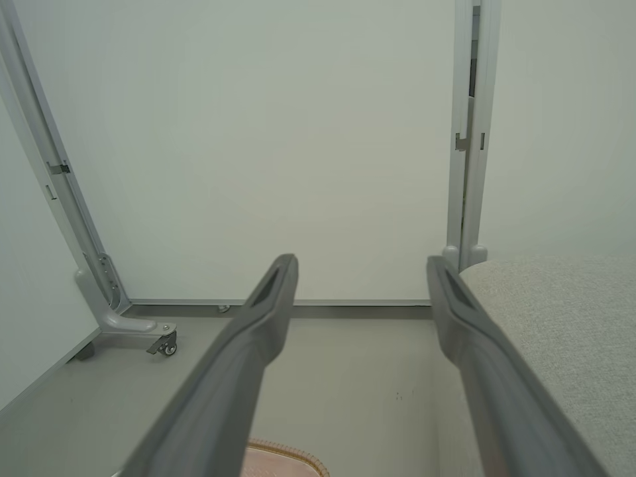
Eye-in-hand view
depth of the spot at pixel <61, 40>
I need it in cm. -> Approx. 74.9 cm
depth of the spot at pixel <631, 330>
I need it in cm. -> Approx. 28.4 cm
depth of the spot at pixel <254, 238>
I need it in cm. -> Approx. 86.3 cm
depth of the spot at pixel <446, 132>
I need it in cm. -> Approx. 66.5 cm
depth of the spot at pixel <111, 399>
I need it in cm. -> Approx. 78.8 cm
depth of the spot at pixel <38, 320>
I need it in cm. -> Approx. 76.2 cm
